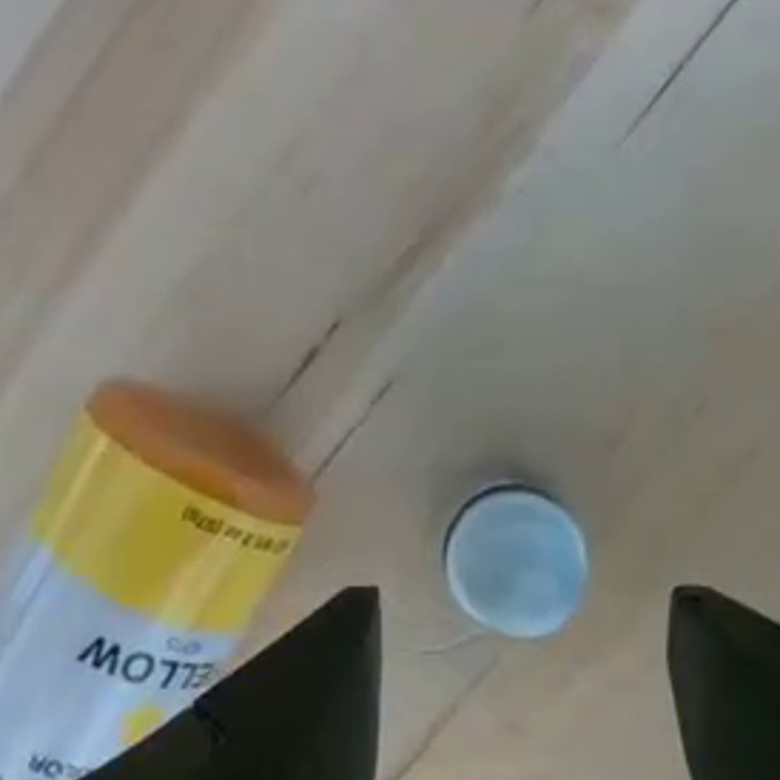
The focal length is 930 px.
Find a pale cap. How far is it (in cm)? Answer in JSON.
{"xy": [516, 559], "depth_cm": 12.9}
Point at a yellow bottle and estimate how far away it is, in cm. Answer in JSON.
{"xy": [106, 641], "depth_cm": 11.7}
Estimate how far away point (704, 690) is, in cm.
9.6
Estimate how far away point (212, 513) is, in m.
0.118
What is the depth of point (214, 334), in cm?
14.6
